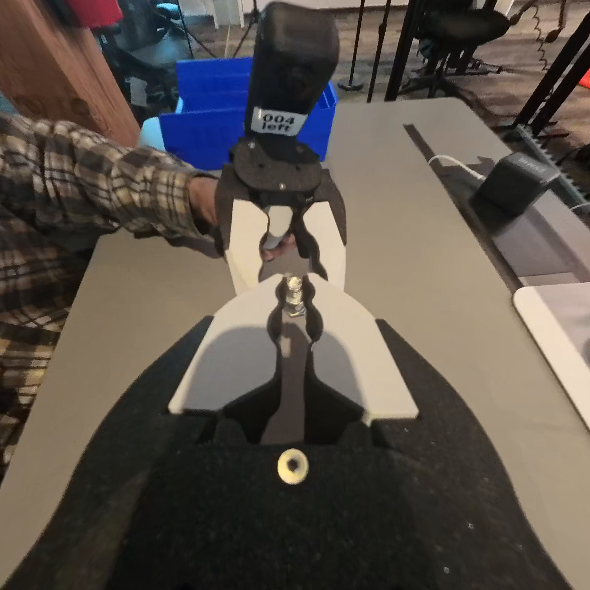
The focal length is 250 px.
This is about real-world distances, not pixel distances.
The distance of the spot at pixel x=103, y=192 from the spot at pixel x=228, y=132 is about 21.3 centimeters.
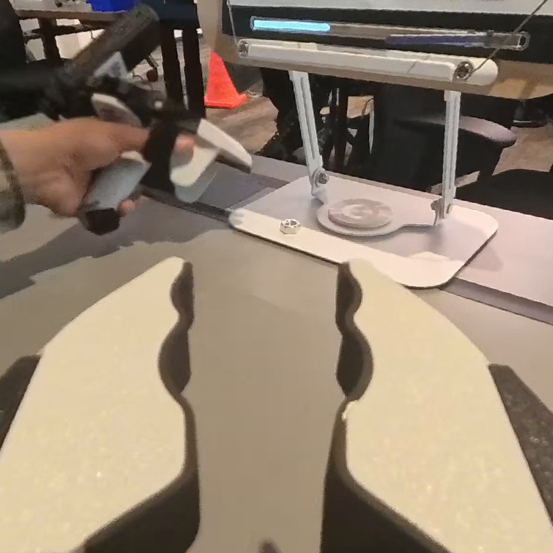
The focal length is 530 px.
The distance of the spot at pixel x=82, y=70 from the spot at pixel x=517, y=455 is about 47.2 centimeters.
